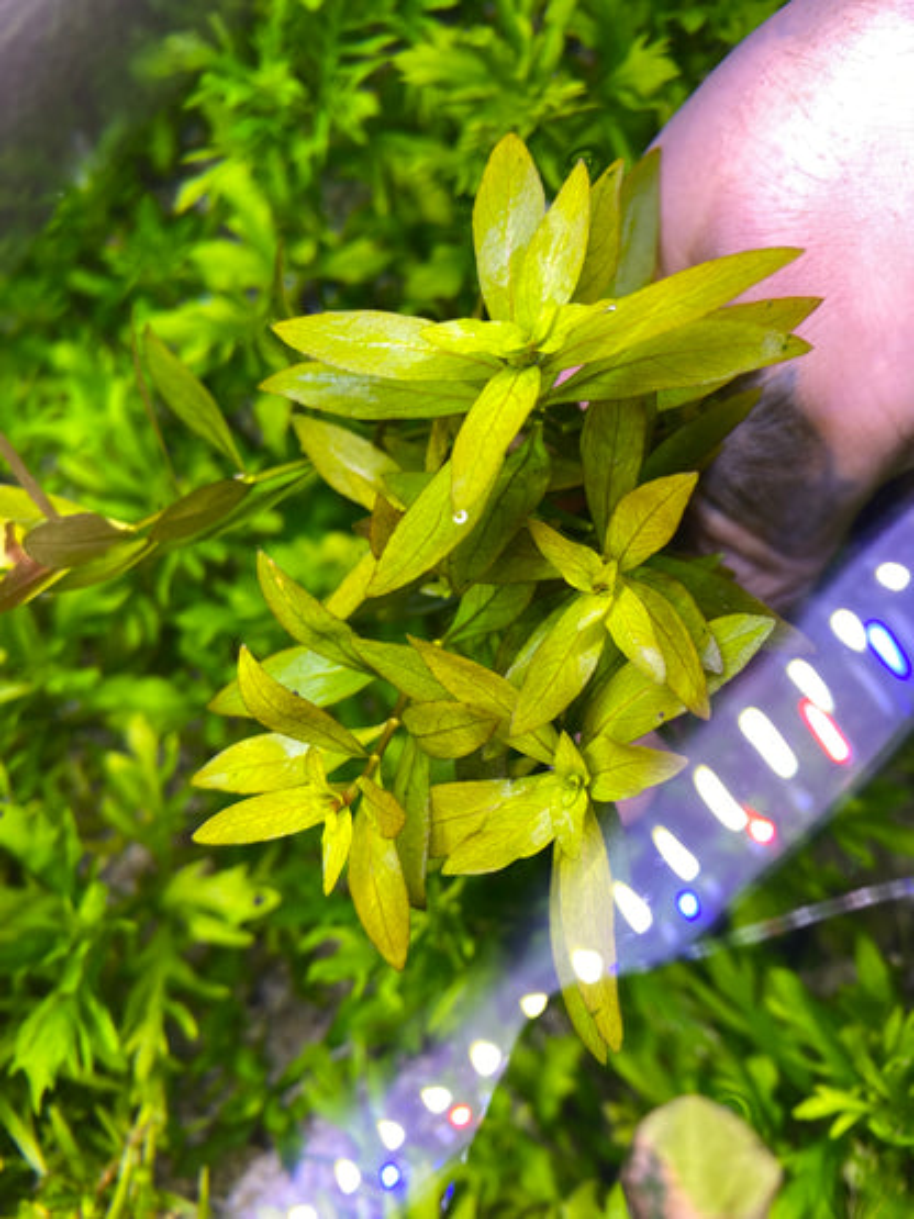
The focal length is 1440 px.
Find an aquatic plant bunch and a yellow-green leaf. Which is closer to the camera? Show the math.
Aquatic plant bunch: at (506, 565), depth ≈ 24.9 cm
Yellow-green leaf: at (669, 306), depth ≈ 21.2 cm
Comparison: 21.2 < 24.9
Closer to the camera: yellow-green leaf
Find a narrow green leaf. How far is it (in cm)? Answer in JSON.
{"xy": [684, 361], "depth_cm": 22.5}
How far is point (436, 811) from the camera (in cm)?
24.3
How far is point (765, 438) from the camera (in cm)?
29.0
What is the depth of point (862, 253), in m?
0.28
